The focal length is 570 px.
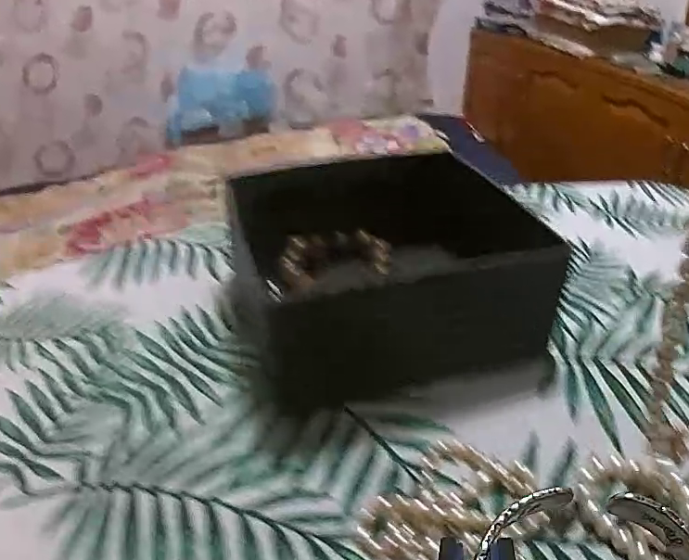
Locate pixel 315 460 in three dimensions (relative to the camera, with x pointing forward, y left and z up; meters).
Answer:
(0.204, 0.012, -0.066)

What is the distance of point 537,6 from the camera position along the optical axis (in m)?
1.746

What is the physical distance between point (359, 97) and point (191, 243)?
1.910m

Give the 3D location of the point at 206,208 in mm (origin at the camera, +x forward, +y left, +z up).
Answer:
(1136, 282, 153)

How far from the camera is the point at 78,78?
1.778m

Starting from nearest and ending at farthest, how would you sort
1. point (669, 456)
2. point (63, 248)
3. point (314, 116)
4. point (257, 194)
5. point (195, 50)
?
point (669, 456) < point (257, 194) < point (63, 248) < point (195, 50) < point (314, 116)

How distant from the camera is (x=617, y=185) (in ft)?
1.447

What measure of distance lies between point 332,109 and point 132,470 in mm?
2059

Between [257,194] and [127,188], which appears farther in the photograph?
[127,188]

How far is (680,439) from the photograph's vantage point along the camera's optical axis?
0.195 meters

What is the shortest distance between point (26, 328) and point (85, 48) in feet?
6.035

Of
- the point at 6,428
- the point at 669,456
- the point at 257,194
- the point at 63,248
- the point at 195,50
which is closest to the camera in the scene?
the point at 669,456

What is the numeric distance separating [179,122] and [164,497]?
6.337 feet

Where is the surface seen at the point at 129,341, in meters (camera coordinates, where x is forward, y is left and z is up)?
(0.273, 0.109, -0.025)

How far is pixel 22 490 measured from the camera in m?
0.195

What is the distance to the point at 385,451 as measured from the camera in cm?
20.6

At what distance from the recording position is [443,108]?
2.303m

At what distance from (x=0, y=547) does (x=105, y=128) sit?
1996 mm

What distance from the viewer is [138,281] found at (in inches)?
12.68

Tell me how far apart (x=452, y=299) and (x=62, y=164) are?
80.68 inches

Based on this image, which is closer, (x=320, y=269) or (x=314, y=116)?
(x=320, y=269)

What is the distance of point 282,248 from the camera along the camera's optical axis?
314 mm
